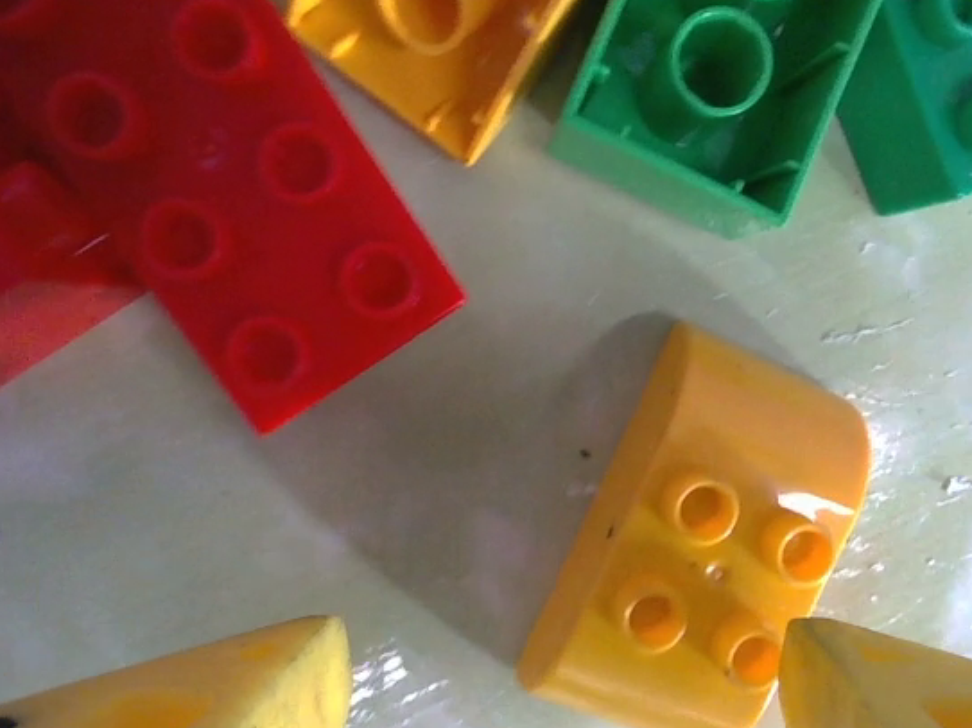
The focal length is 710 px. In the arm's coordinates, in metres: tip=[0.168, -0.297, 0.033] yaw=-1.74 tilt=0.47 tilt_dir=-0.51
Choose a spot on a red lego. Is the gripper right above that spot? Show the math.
Red lego: pixel (158, 83)
Where the gripper would land: (555, 588)
Offset right in the picture ≈ -0.049 m
Offset up in the picture ≈ 0.065 m
Picture right, in the arm's axes = (cos(yaw), sin(yaw)) = (cos(-1.74), sin(-1.74)) = (-0.168, -0.986)
Picture up, in the arm's axes = (-sin(yaw), cos(yaw)) = (0.986, -0.168)
Move = offset right * picture right + offset up * picture up = -0.049 * (-0.168, -0.986) + 0.065 * (0.986, -0.168) = (0.072, 0.037) m
Target = tip + move = (0.168, -0.297) + (0.072, 0.037) = (0.240, -0.260) m
Length of the move = sqrt(0.072^2 + 0.037^2) = 0.081 m
Lined up (within 0.02 m)? 0.081 >= 0.02, so no
